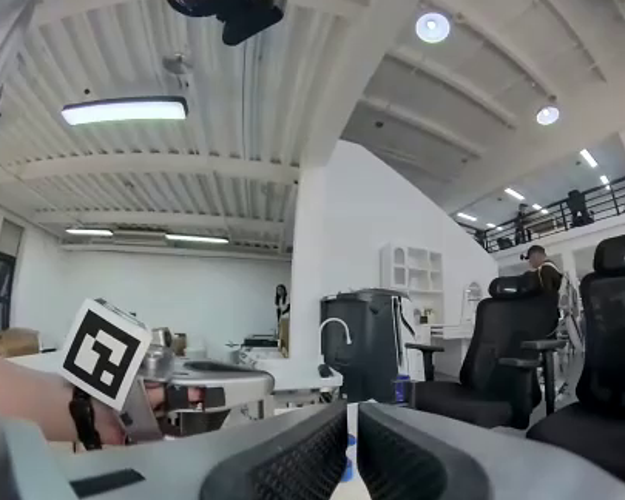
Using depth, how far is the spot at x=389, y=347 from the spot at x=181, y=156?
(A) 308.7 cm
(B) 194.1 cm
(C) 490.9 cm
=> A
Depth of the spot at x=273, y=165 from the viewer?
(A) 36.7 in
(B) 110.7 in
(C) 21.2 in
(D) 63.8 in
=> B
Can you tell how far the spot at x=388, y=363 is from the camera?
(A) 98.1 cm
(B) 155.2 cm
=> B
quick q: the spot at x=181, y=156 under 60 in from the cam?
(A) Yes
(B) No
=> B
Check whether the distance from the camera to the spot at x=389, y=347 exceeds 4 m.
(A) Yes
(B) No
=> B
